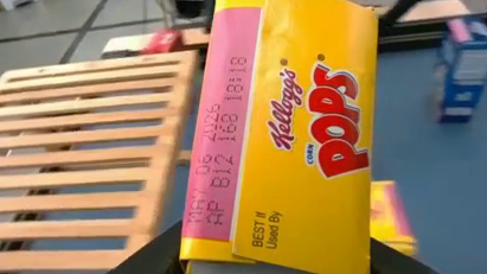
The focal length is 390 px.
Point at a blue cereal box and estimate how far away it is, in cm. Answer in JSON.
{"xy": [468, 45], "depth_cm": 45.3}
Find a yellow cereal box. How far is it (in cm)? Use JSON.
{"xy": [276, 243], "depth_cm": 7.0}
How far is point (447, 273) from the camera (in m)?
0.388
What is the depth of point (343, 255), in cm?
7.1
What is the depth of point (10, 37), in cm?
313.1
